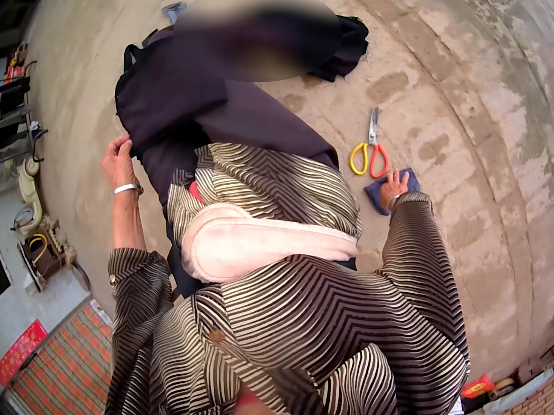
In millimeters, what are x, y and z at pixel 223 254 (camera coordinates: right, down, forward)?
(-62, 55, 262)

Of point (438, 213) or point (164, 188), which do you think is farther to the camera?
point (438, 213)

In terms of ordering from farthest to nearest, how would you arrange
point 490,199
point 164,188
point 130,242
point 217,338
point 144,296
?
point 490,199 > point 164,188 > point 130,242 > point 144,296 > point 217,338

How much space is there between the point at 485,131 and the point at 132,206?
964mm

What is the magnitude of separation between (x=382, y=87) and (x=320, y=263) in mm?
614

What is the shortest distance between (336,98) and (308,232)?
1.746 feet

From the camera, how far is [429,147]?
604 mm

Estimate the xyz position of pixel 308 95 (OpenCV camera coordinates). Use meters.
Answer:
(0.095, -0.351, 0.664)

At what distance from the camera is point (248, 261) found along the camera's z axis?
25.8cm

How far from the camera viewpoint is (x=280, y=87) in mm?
684

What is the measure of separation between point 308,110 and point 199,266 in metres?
0.582

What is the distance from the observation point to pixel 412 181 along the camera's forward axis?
2.108ft

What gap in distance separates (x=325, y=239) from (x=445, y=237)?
0.655 metres

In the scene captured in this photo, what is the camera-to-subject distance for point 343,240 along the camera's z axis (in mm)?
303

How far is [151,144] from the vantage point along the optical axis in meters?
0.353

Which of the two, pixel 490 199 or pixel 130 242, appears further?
pixel 490 199

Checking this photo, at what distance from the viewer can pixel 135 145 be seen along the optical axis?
1.198ft

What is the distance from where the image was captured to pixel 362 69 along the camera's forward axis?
57.5 centimetres

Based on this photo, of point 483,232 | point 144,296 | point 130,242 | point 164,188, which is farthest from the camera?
point 483,232

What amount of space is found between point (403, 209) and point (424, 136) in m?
0.390

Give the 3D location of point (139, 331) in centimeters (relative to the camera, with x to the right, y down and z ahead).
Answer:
(-18.2, 15.8, 23.2)

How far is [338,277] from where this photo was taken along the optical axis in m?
0.215
